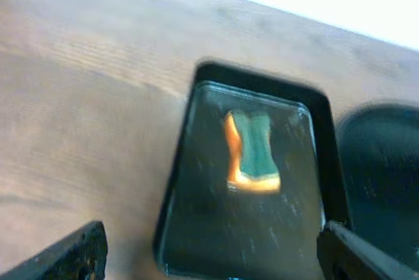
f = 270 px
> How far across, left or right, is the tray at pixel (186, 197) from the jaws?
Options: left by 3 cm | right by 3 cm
left by 3 cm
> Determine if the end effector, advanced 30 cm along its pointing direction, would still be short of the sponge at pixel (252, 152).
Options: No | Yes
No
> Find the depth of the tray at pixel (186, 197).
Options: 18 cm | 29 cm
29 cm
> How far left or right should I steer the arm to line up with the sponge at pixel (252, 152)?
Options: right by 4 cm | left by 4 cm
right by 4 cm
